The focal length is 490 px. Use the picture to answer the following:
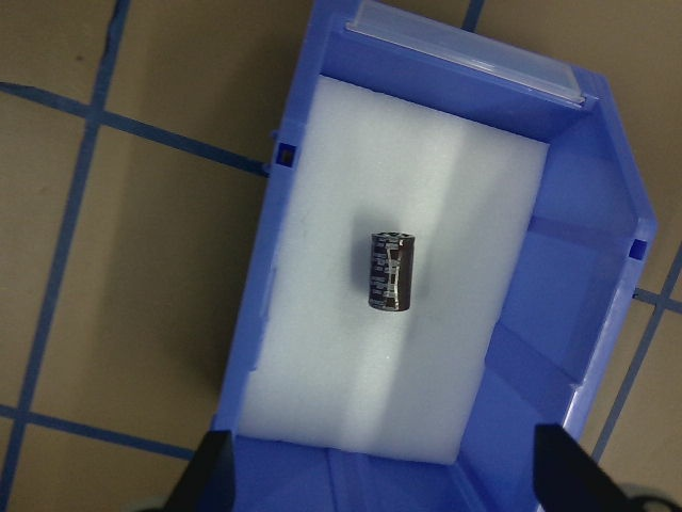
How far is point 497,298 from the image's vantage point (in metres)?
0.38

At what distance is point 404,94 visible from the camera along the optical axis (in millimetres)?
333

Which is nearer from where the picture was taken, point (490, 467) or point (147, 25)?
point (147, 25)

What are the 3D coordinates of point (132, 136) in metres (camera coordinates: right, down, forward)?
(-0.143, -0.078, 0.329)

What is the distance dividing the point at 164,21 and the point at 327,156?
0.14 m

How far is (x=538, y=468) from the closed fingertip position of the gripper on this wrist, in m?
0.05

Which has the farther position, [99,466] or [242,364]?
[99,466]

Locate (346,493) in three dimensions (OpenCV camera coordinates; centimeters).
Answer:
(0.0, 16.8, 34.4)

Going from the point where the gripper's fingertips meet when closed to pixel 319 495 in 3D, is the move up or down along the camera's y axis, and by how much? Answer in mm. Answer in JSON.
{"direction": "down", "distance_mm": 106}

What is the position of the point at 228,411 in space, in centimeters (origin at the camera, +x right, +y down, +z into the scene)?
(-6.4, 8.5, 26.5)

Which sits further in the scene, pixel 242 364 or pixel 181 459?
pixel 181 459

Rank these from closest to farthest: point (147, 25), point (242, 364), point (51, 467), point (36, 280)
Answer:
point (242, 364)
point (147, 25)
point (36, 280)
point (51, 467)

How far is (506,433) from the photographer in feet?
1.13

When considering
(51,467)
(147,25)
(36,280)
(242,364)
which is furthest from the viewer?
(51,467)

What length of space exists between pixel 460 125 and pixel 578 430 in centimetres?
21.0

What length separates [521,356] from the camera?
0.34m

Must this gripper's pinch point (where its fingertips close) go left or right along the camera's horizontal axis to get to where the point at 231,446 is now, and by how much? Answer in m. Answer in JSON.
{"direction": "left", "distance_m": 0.044}

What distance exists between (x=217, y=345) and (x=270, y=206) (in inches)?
6.00

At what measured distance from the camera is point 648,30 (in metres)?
0.36

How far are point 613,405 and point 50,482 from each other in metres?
0.46

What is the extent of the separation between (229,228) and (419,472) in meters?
0.24

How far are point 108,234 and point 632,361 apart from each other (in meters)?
0.43

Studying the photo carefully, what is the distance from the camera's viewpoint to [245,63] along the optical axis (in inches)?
12.91

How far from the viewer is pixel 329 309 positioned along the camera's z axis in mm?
360

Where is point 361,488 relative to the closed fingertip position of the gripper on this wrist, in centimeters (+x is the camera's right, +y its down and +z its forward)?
(-0.1, 10.9, 19.4)

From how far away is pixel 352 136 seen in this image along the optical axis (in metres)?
0.34

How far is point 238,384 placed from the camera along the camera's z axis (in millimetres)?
264
